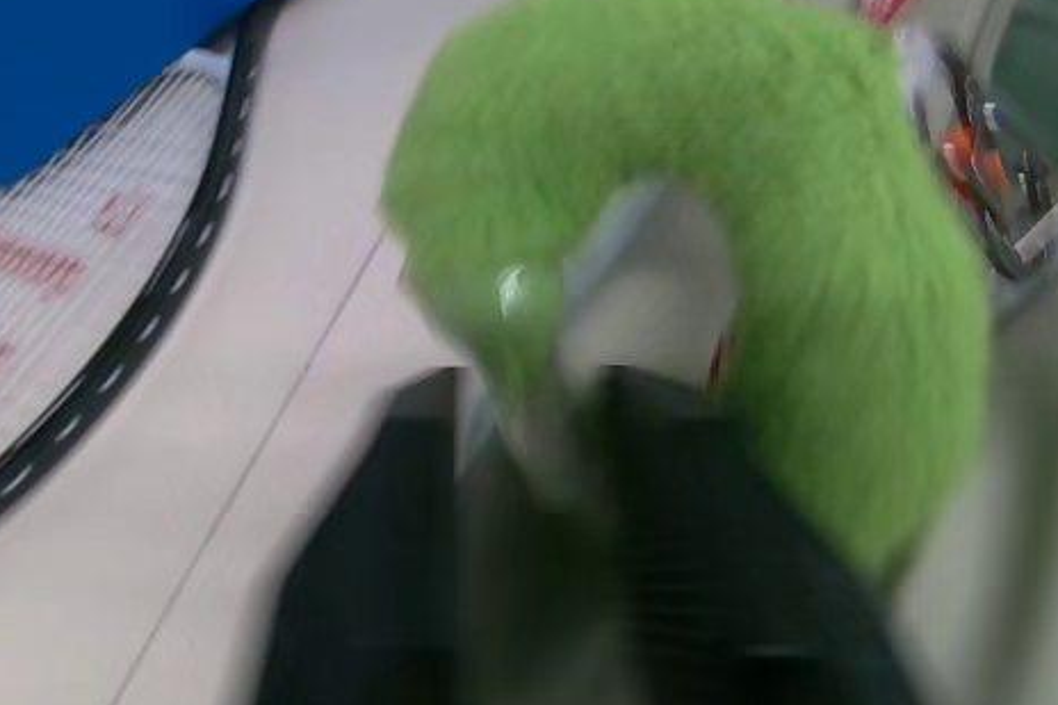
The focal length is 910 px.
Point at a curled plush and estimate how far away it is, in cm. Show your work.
Pixel: (796, 240)
Edges: (425, 78), (988, 360)
Size in pixels = √((988 - 425)² + (360 - 78)²) = 630 px
True size ≈ 5.8 cm
Distance = focal length · true size / size in pixels = 910 · 5.8 / 630 = 8.4 cm
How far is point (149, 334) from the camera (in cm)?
37.7
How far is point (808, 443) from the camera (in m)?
0.078
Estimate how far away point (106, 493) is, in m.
0.348
